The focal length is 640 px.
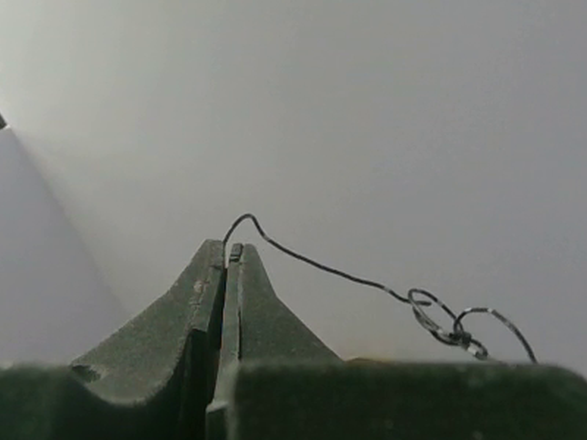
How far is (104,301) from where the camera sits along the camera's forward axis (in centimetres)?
96.0

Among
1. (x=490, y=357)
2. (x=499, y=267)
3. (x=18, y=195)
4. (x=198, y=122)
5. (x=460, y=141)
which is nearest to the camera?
(x=460, y=141)

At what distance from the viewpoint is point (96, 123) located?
82.4 centimetres

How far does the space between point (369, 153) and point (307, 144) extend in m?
0.069

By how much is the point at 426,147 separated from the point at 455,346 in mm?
212

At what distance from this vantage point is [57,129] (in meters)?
0.871

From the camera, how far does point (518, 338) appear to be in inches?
24.82

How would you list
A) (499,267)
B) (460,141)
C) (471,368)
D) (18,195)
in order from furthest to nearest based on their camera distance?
(18,195) > (499,267) > (460,141) > (471,368)

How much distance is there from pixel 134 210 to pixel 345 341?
332mm

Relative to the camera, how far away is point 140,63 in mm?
733

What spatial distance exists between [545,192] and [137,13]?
470 mm

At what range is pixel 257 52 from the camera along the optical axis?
641 mm

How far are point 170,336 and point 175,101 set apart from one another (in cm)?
67.2

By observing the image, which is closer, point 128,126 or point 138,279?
point 128,126

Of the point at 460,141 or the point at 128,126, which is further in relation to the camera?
the point at 128,126

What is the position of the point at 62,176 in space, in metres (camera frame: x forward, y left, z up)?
(0.908, 0.339, 0.063)

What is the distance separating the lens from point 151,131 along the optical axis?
0.772 meters

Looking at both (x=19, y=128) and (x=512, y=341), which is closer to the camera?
(x=512, y=341)

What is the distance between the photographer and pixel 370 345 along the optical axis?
0.731 m

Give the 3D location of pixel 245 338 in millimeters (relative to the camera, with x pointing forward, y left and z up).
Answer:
(89, 7, -16)

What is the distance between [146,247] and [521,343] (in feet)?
1.618

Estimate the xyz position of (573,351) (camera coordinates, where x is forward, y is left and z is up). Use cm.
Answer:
(60.8, -25.5, -11.9)

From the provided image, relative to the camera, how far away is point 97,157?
84.9cm
